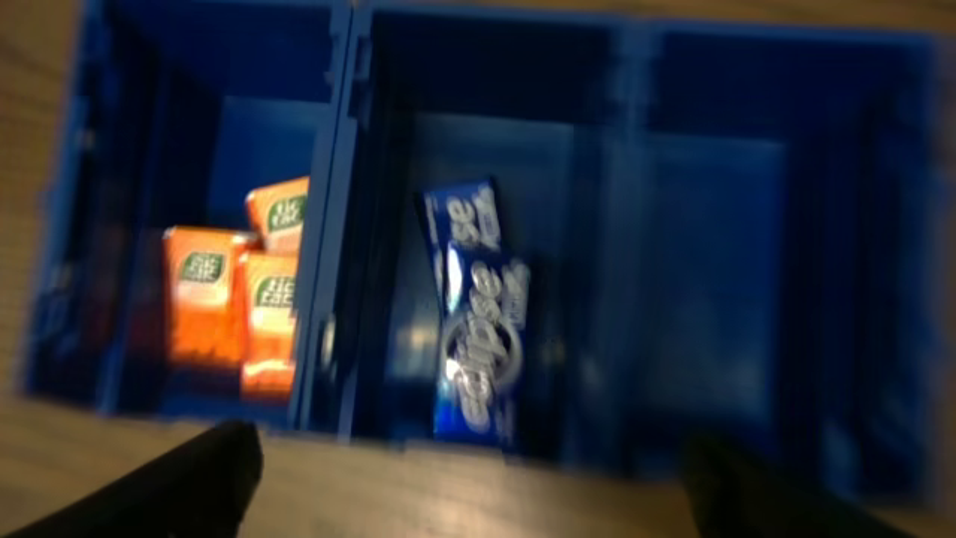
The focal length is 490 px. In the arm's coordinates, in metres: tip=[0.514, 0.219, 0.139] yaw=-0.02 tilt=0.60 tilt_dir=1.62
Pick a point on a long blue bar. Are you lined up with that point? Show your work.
Long blue bar: pixel (481, 316)
Spot straight below the gripper: (487, 376)
Error right in the picture ≈ -0.003 m
Error up in the picture ≈ 0.024 m
Picture right, in the arm's axes = (cos(yaw), sin(yaw)) = (cos(-0.02), sin(-0.02)) = (1.000, -0.020)
Picture up, in the arm's axes = (-sin(yaw), cos(yaw)) = (0.020, 1.000)
Move = error right × picture right + error up × picture up = -0.003 × (1.000, -0.020) + 0.024 × (0.020, 1.000) = (-0.003, 0.024) m
Goal = tip + move = (0.514, 0.219) + (-0.003, 0.024) = (0.511, 0.243) m
Distance to move = √((-0.003)² + 0.024²) = 0.024 m
Lined up (within 0.02 m)? 0.024 ≥ 0.02, so no
